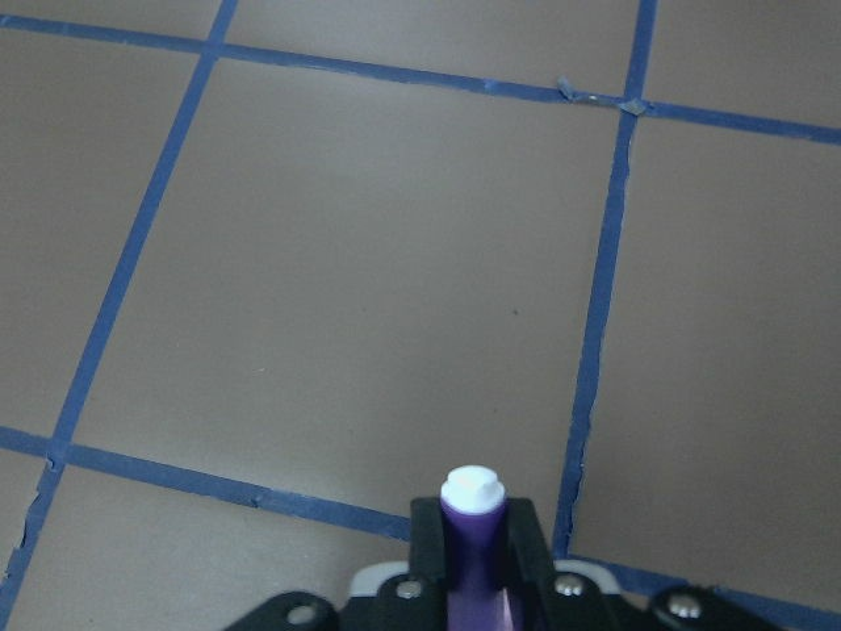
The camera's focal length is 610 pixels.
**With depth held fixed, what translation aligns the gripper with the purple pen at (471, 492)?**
Move the gripper 0.1 cm to the left and 1.8 cm up.

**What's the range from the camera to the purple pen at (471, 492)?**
Maybe 14.5 cm.

